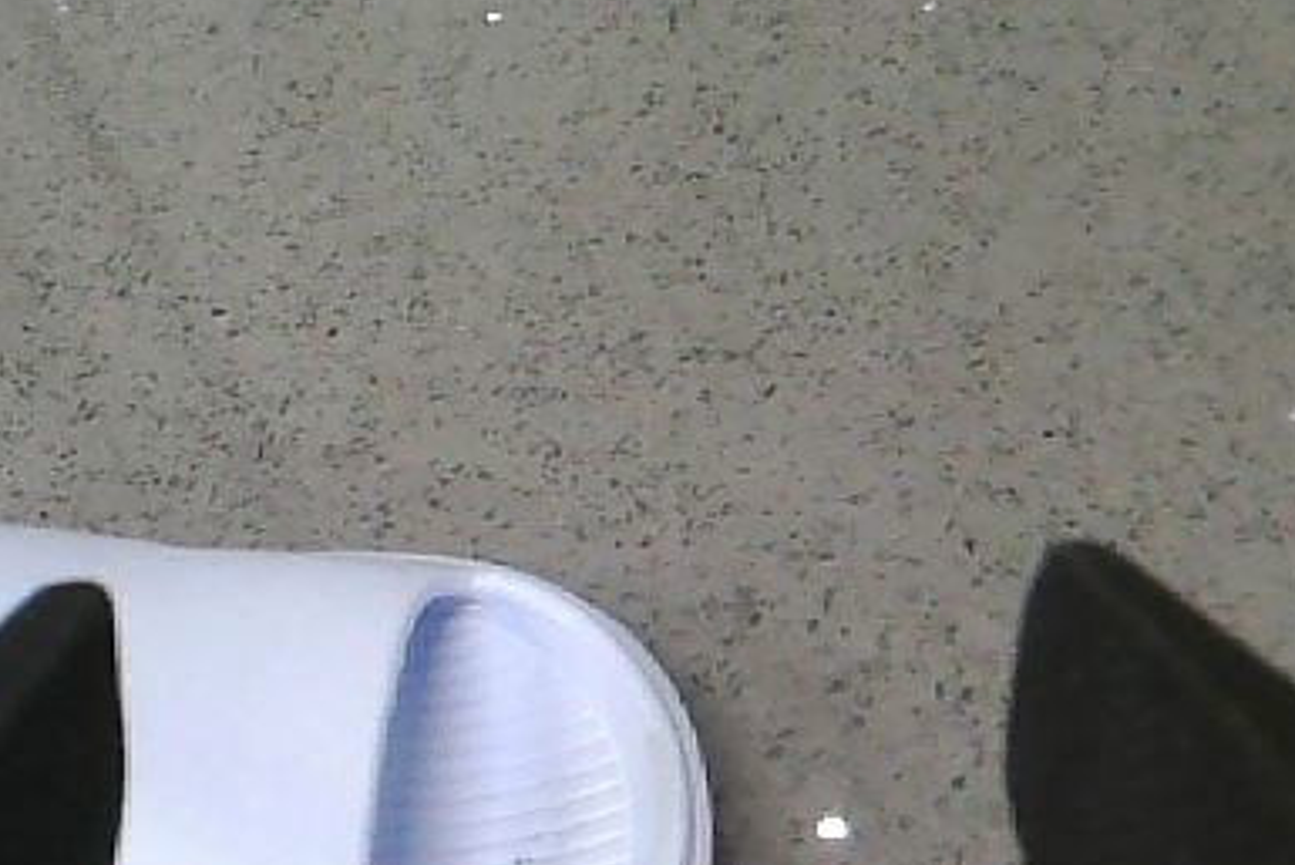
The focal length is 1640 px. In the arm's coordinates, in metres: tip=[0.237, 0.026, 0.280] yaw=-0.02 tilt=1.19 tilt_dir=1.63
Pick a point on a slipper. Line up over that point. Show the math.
Slipper: pixel (327, 775)
Where the gripper would land: below the picture
Gap right in the picture ≈ -0.063 m
Gap up in the picture ≈ 0.065 m
Picture right, in the arm's axes = (cos(yaw), sin(yaw)) = (cos(-0.02), sin(-0.02)) = (1.000, -0.020)
Picture up, in the arm's axes = (-sin(yaw), cos(yaw)) = (0.020, 1.000)
Move = gap right × picture right + gap up × picture up = -0.063 × (1.000, -0.020) + 0.065 × (0.020, 1.000) = (-0.062, 0.066) m
Goal = tip + move = (0.237, 0.026) + (-0.062, 0.066) = (0.175, 0.092) m
Length of the move = √((-0.062)² + 0.066²) = 0.091 m
Lined up before the move (within 0.02 m)? 0.091 ≥ 0.02, so no
